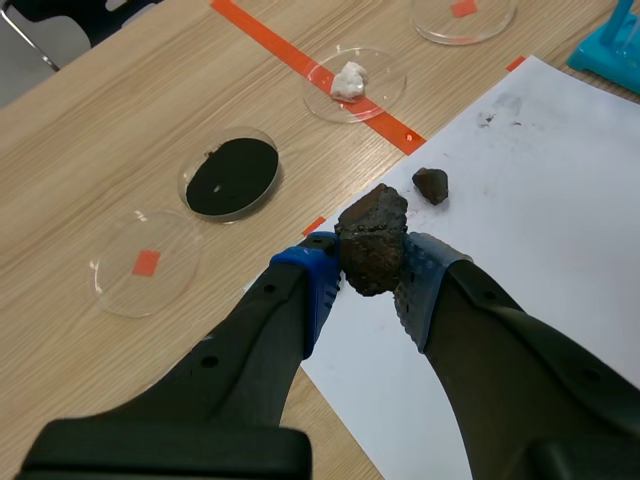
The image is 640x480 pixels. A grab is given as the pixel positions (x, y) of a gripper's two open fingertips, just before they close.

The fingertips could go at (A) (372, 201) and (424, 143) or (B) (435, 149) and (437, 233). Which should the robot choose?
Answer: B

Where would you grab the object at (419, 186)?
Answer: [[397, 188], [463, 190]]

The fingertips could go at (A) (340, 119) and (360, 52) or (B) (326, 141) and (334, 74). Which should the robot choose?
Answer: A

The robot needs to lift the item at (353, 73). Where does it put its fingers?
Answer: [[322, 85], [377, 83]]

